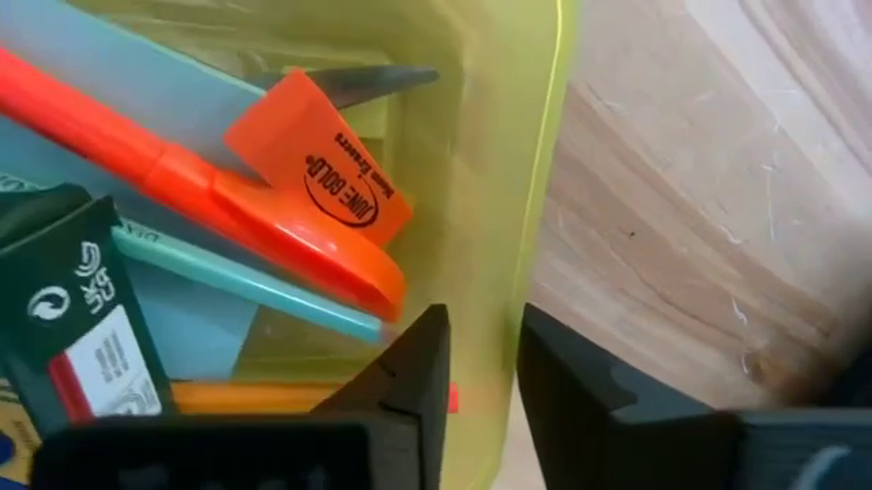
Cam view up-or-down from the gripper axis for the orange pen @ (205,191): up
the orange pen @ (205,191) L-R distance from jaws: 2 inches left
